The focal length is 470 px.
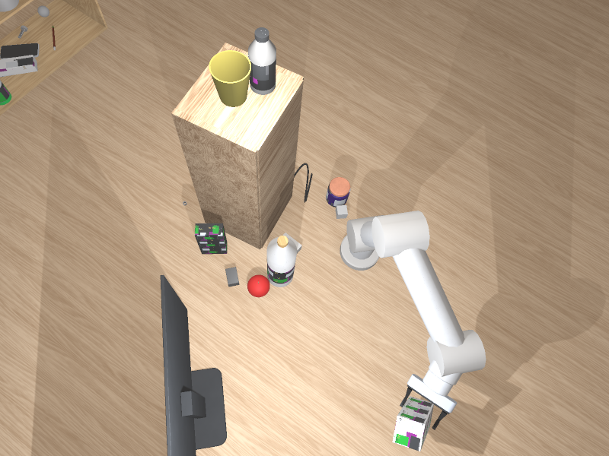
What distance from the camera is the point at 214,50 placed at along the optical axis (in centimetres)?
193.7

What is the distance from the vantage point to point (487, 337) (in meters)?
1.542

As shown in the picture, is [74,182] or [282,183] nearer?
[282,183]

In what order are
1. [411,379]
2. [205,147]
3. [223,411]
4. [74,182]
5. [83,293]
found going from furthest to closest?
[74,182]
[83,293]
[223,411]
[411,379]
[205,147]

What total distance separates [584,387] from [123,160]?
5.699ft

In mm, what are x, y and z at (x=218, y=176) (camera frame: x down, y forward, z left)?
(-137, 1248, 230)

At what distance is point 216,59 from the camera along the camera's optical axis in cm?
102.6

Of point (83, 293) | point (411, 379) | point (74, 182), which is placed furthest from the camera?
point (74, 182)

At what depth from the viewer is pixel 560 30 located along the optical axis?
212.2cm

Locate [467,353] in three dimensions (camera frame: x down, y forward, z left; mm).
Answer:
(320, 1191, -412)

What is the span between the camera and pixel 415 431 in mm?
1166

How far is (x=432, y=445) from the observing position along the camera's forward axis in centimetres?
140.1

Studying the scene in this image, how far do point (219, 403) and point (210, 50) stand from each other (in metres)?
1.373

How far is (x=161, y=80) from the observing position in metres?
1.857

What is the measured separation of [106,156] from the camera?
1.707 m

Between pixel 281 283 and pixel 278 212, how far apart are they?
9.60 inches

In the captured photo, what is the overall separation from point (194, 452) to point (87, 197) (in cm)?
92.7

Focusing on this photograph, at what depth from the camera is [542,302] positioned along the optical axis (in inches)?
63.12

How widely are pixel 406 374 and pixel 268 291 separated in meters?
0.510

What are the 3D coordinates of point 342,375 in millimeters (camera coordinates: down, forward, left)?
(461, 1462, -117)

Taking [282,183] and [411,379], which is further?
[282,183]

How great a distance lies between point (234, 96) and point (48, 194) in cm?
96.1

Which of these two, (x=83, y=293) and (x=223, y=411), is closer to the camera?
(x=223, y=411)
